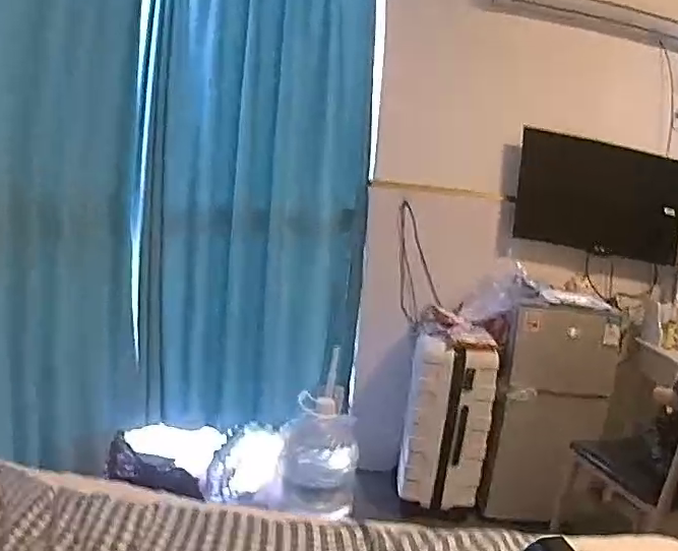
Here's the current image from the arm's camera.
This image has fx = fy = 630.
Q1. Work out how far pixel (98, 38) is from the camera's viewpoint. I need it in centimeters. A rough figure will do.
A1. 196 cm

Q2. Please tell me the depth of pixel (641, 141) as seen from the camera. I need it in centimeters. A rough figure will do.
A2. 236 cm

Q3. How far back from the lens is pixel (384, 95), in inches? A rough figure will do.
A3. 96 in

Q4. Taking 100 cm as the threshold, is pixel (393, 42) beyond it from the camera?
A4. Yep

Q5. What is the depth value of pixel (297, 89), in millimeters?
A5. 2472 mm

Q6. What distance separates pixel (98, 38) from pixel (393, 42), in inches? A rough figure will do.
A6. 45 in

